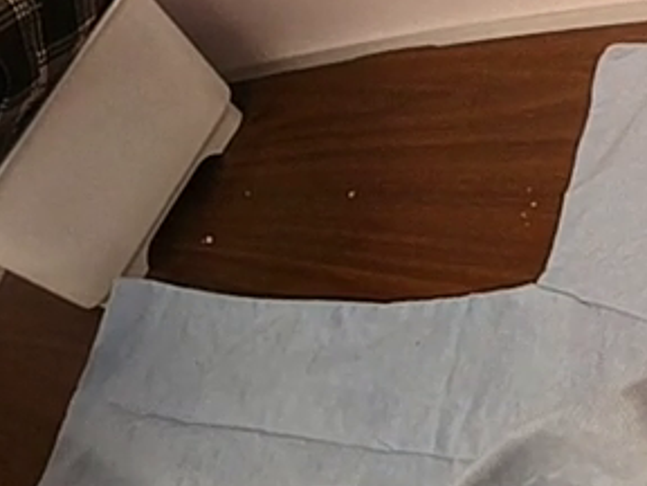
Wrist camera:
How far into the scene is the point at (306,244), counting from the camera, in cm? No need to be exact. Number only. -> 53
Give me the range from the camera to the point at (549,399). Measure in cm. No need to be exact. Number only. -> 36
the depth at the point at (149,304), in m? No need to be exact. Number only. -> 0.60
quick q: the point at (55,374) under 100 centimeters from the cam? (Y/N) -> Y
